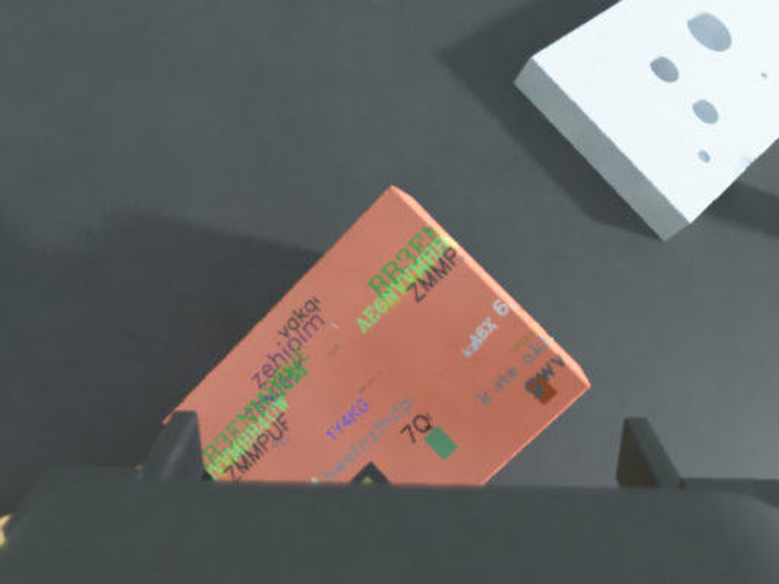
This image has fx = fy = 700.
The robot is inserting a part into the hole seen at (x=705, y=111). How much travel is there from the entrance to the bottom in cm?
0.6cm
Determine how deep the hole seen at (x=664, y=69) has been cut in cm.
1.1cm
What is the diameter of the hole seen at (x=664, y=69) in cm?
1.8cm
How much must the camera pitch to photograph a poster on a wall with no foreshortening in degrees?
61 degrees
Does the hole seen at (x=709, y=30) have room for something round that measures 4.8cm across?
no
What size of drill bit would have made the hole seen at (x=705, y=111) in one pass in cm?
1.6cm
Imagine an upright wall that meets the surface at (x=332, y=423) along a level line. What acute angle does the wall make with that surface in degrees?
52 degrees
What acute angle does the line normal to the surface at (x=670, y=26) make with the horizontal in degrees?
90 degrees
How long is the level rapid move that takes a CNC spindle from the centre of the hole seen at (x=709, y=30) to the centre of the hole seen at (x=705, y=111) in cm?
6.1cm
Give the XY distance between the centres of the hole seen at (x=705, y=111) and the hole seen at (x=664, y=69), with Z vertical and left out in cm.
3.1cm
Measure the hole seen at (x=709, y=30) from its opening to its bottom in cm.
1.0cm
